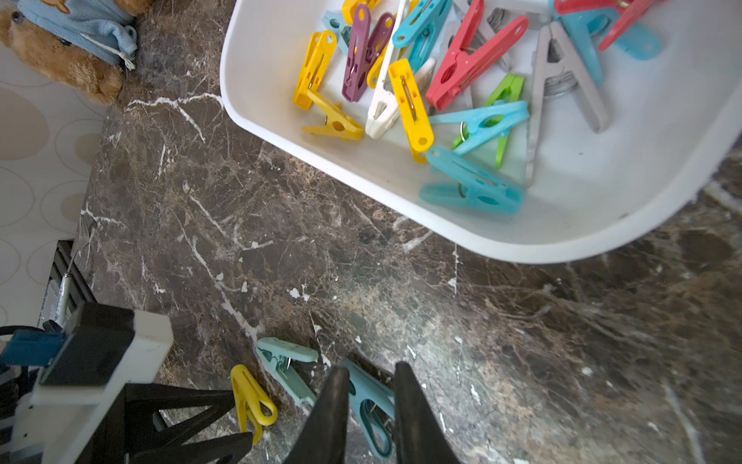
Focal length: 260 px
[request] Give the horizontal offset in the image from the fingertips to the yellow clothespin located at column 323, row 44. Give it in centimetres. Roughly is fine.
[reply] Left 4 cm
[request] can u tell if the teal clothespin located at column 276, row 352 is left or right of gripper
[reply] Left
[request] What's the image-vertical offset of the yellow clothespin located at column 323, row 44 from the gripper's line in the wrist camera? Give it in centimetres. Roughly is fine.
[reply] Up 12 cm
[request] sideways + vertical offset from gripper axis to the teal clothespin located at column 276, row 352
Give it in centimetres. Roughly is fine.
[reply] Left 7 cm and down 8 cm
